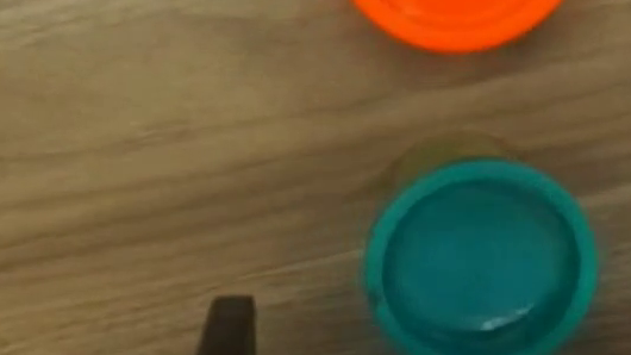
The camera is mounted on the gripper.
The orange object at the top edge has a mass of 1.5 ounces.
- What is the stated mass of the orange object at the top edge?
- The stated mass of the orange object is 1.5 ounces.
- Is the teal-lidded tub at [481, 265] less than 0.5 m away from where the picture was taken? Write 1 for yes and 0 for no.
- 1
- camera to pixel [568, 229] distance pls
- 0.209 m.
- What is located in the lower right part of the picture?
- It is a round teal lid with a raised rim, apparently on a small tub.
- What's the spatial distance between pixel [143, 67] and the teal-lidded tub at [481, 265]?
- 0.103 m.
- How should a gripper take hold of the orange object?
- It should close gently on opposite sides of the round rim, so that the object is neither crushed nor tipped.
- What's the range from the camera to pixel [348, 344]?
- 0.253 m.
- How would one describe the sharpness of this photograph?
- Soft and somewhat blurred.
